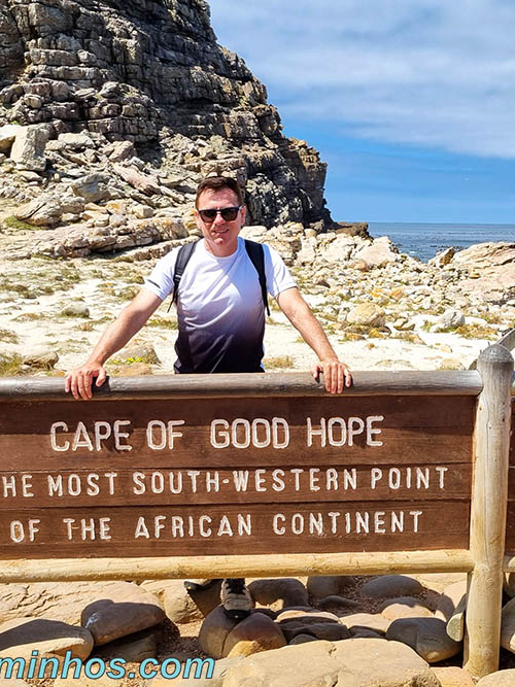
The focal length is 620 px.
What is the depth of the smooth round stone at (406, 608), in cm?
399.6
